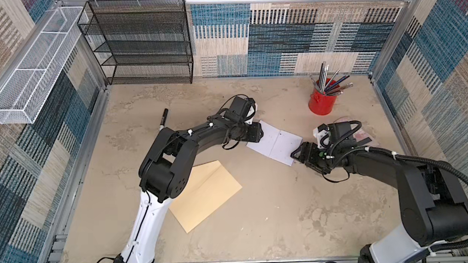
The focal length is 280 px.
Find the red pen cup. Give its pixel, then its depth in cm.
(320, 103), 106.6 cm
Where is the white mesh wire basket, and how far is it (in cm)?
(22, 97), 71.6 cm
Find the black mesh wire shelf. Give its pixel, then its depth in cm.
(132, 38), 110.9 cm
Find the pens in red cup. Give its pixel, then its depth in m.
(329, 85), 1.069 m
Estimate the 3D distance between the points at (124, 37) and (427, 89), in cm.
110.0
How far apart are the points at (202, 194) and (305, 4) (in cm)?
74.5
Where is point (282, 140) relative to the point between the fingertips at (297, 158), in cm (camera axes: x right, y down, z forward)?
-3.8, -5.0, 7.3
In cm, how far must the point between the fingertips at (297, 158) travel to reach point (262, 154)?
12.2
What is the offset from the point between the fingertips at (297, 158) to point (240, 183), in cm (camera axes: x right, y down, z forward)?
-19.6, 7.5, -3.9
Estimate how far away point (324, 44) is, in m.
1.152
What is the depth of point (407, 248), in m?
0.543
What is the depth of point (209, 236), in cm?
83.2
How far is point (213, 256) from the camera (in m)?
0.794
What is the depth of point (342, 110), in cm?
111.8
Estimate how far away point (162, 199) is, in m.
0.586
